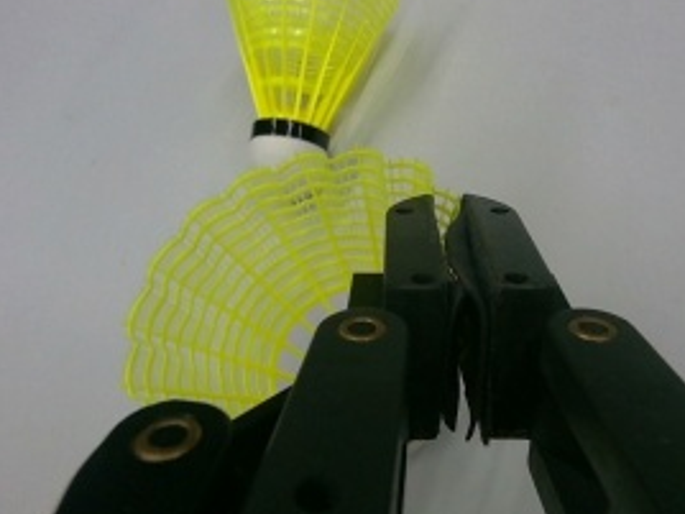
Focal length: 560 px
[request] If I'm looking through this camera, how far away is the surface at (149,108) in centimetres? Answer in a sentence.
[reply] The camera is 25.2 cm from the surface at (149,108).
[request] The surface at (614,98) farther than the surface at (525,346) by in centimetres? Answer in a sentence.
[reply] The surface at (614,98) is farther by 9.4 cm.
[request] Looking at this photo, what's the depth of the surface at (384,402) in centimetres? Tell me briefly.
[reply] Depth: 6.3 cm.
[request] Estimate the distance from the camera to the surface at (614,359). (Unit: centimetres) Answer in a sentence.
[reply] I'd estimate 6.6 cm.
[request] The surface at (129,136) or the surface at (354,372), which one's closer? Answer in a sentence.
[reply] The surface at (354,372) is closer to the camera.
